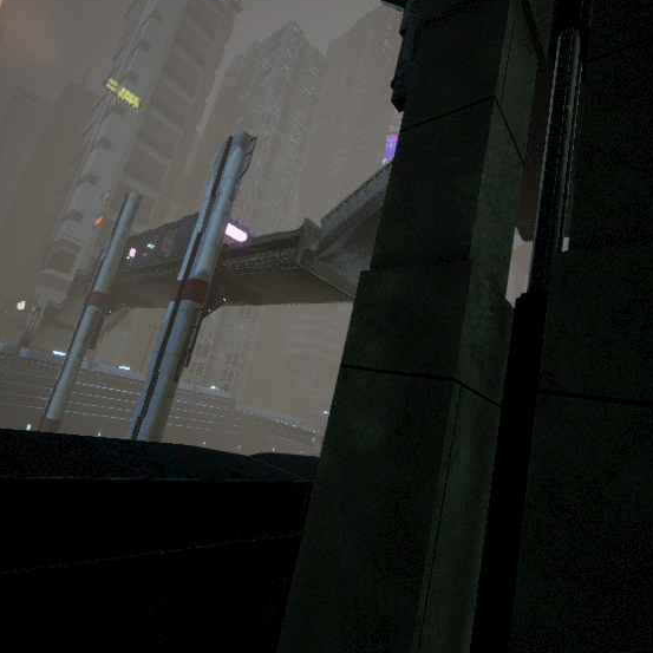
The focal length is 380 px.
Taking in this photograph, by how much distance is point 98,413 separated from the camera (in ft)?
129

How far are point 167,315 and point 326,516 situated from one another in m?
18.1

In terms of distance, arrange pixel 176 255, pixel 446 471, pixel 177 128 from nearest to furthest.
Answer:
pixel 446 471
pixel 176 255
pixel 177 128

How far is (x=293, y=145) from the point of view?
76456mm

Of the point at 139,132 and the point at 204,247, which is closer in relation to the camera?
the point at 204,247

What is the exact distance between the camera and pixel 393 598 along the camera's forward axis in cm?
172

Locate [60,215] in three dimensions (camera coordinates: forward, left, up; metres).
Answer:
(59.61, 40.79, 17.03)

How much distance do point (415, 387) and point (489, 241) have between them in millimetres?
1044

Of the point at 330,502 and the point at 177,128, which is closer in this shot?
the point at 330,502

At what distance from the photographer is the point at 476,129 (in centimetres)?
231

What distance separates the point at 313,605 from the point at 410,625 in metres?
0.58

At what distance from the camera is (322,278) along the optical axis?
15.5 meters

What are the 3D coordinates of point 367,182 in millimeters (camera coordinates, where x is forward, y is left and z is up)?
(14384, -1578, 5461)

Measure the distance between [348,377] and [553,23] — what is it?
3039 mm

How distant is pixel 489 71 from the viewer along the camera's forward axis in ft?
7.83

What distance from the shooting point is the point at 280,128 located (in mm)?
75637

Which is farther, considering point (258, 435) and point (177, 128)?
point (177, 128)

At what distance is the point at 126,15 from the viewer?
80995 mm

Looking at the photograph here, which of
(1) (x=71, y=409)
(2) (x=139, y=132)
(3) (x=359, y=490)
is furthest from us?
(2) (x=139, y=132)

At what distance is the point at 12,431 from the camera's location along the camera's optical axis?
8.73 feet

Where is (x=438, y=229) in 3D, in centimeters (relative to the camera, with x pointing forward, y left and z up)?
(226, -68, 58)

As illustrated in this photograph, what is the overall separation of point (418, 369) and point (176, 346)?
54.5 ft

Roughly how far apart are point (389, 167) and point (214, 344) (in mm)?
57224
